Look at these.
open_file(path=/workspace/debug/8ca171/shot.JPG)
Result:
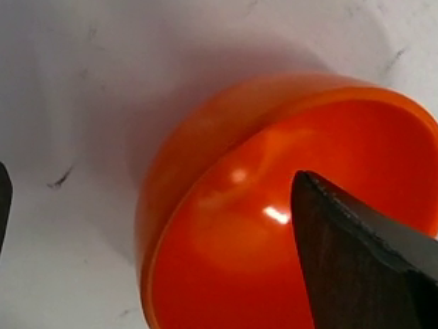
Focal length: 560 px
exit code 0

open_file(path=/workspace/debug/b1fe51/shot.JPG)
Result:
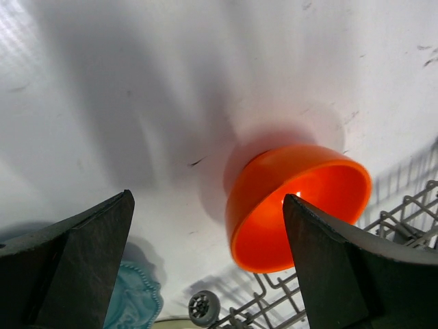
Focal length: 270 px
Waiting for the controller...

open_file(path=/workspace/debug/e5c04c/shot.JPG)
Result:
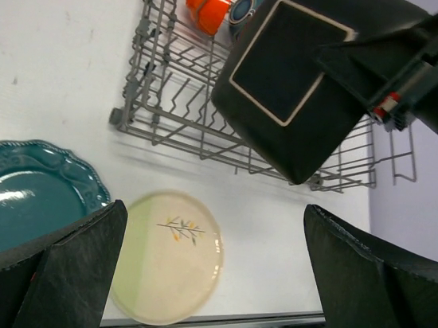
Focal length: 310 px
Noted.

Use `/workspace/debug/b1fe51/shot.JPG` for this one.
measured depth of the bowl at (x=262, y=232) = 22.4 centimetres.
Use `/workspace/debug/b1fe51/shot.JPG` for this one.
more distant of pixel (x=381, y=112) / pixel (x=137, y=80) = Pixel (x=381, y=112).
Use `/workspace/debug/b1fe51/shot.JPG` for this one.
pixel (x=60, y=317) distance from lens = 8.2 centimetres.
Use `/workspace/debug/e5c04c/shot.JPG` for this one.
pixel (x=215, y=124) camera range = 61.2 centimetres.
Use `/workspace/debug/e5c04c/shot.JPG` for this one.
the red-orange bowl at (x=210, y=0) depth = 53.5 centimetres.
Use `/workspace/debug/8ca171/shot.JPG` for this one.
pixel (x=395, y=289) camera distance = 8.5 centimetres.
